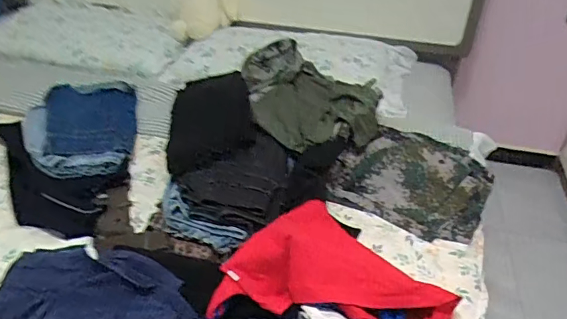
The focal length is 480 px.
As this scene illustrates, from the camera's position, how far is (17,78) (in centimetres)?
144.2

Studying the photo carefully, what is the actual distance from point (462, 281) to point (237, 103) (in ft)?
2.25

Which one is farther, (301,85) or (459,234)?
(301,85)

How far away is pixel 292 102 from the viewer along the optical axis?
1215 mm

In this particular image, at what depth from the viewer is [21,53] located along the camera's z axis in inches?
61.93

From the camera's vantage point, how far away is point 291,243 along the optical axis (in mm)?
813

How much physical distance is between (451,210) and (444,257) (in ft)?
0.43

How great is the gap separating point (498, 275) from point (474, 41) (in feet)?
2.67

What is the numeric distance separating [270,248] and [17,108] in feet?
3.04

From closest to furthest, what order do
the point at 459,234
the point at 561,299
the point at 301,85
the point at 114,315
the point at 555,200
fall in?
the point at 114,315
the point at 459,234
the point at 301,85
the point at 561,299
the point at 555,200

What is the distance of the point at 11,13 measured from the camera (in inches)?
74.40

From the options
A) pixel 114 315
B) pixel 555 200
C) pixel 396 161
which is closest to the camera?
pixel 114 315

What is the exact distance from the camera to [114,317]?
2.494ft

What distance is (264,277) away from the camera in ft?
2.57

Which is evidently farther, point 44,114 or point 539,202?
point 539,202

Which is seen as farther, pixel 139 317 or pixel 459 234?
pixel 459 234

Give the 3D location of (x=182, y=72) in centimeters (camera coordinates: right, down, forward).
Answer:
(-31.4, -27.1, 148.6)

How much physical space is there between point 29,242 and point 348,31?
113.2 cm

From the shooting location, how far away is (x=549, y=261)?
152.7cm

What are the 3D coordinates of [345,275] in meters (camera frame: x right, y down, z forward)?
(0.106, 0.198, 0.814)

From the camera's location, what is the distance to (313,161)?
1120 mm

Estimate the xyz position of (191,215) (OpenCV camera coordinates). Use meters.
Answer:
(-0.181, 0.110, 0.934)

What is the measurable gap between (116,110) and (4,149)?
0.921 ft
